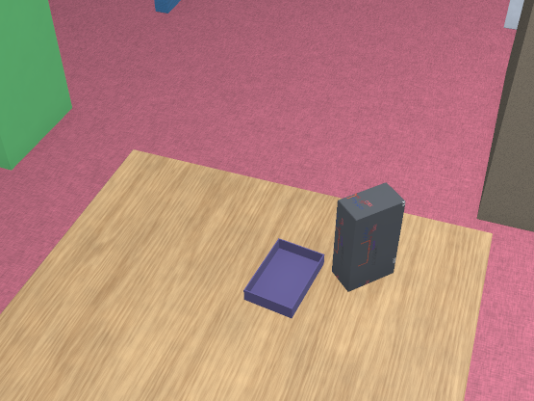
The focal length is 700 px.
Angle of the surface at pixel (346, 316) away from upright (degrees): 90
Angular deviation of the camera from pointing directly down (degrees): 47
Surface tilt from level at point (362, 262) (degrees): 90
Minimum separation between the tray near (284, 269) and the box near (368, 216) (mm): 15
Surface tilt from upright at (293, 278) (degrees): 90
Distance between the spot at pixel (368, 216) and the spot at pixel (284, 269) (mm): 170
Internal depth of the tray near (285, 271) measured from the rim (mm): 18
